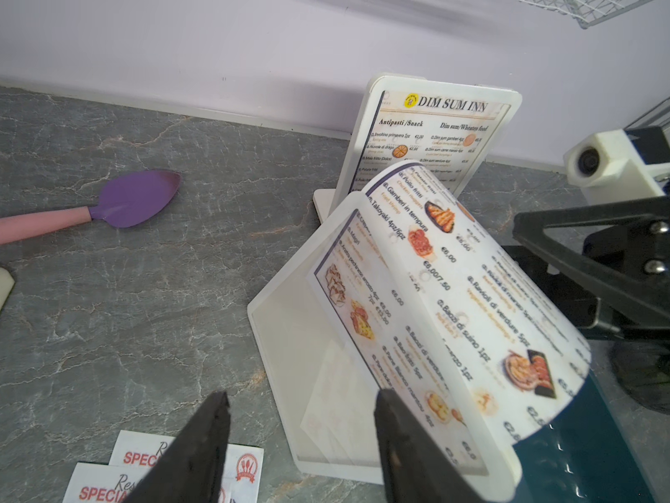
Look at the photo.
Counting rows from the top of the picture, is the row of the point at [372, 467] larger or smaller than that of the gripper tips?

larger

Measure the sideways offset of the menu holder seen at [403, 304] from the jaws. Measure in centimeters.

right by 6.1 centimeters

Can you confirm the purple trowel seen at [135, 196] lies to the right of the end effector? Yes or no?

no

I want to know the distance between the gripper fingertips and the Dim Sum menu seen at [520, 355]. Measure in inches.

~4.8 inches

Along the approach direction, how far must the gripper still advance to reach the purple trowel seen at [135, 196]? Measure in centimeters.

~29.3 centimeters

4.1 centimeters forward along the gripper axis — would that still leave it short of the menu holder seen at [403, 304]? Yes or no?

yes

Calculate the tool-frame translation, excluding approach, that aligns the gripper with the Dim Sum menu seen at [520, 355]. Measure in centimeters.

right by 11.2 centimeters, down by 2.1 centimeters

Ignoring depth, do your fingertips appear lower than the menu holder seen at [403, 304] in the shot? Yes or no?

yes

